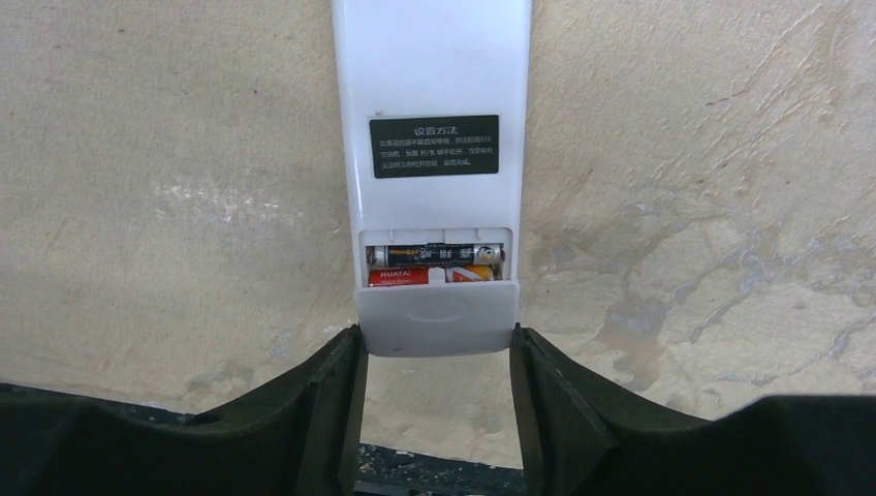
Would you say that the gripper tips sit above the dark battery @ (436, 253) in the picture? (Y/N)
N.
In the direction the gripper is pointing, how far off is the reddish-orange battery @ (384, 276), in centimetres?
Close to 1.2 centimetres.
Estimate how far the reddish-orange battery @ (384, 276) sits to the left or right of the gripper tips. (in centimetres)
Approximately 1.8 centimetres left.
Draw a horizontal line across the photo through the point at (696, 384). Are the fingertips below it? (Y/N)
N.
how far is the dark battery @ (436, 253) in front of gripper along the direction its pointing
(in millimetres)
16 millimetres forward.
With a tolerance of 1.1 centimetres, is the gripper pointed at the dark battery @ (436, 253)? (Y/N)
N
